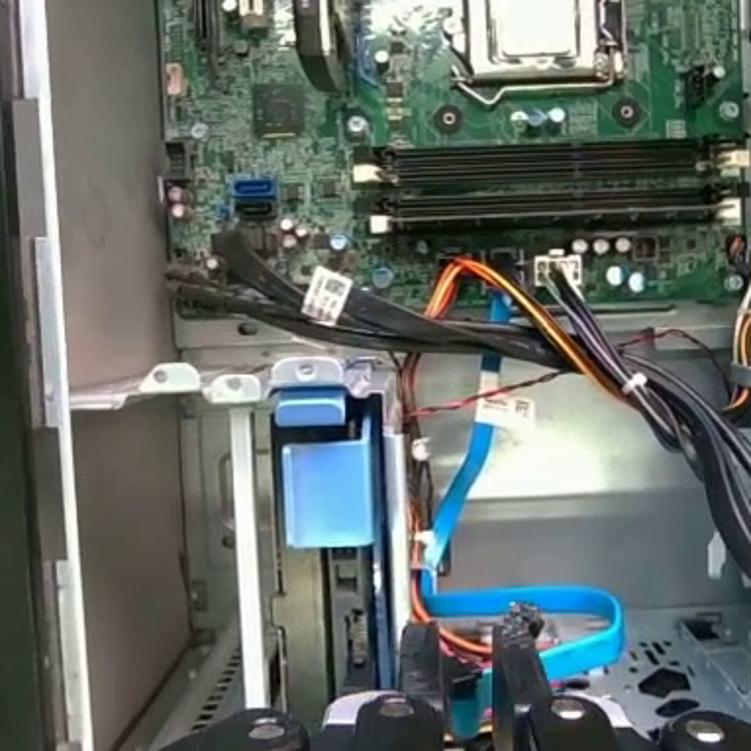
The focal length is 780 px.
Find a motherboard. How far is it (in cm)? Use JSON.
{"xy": [428, 69], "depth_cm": 32.5}
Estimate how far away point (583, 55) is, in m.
0.320
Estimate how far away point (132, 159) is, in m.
0.294
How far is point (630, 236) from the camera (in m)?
0.325
